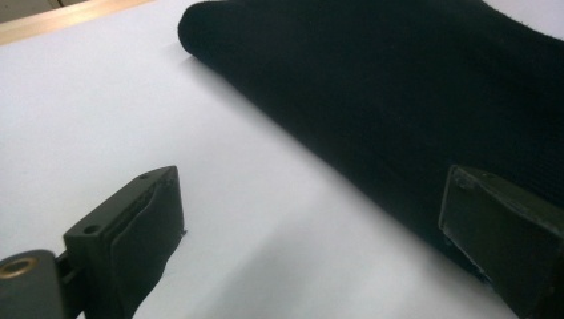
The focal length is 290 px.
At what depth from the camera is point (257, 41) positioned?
0.208 metres

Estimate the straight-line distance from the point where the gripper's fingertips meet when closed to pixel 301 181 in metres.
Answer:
0.058

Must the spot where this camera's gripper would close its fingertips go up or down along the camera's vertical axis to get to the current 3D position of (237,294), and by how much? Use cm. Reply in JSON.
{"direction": "down", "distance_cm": 5.5}

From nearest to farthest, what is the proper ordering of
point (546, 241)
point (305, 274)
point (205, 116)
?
point (546, 241)
point (305, 274)
point (205, 116)

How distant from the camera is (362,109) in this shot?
0.174 metres

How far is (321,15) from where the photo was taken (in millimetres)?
244

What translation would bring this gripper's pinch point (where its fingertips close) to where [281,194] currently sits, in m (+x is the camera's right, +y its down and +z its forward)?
(-0.011, 0.014, 0.051)

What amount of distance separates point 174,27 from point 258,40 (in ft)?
0.400

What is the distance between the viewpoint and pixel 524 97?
0.203m

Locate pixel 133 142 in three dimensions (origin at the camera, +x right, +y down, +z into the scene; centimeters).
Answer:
(-9.6, -1.0, 18.6)

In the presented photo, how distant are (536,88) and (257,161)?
20.8 cm

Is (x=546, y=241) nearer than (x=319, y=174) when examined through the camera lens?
Yes

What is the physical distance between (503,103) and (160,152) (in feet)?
0.771

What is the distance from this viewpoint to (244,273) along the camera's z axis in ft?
0.446

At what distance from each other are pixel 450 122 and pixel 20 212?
255 millimetres

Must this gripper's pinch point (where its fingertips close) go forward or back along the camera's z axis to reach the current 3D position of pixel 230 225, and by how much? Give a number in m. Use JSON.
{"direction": "forward", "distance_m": 0.039}

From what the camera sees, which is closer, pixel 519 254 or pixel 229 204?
pixel 519 254

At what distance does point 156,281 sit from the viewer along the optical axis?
0.078 meters

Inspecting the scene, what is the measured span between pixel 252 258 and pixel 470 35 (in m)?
0.244

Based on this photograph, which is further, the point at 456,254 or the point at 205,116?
the point at 205,116

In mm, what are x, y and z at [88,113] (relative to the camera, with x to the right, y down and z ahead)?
(-136, -32, 202)

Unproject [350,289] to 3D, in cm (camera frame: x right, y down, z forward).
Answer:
(3.2, 6.0, 13.2)

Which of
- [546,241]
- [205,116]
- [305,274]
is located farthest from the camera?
[205,116]

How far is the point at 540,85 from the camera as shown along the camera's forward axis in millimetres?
208

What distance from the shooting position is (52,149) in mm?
181

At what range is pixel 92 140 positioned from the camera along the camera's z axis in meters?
0.186

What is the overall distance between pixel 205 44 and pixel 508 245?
21.4 cm
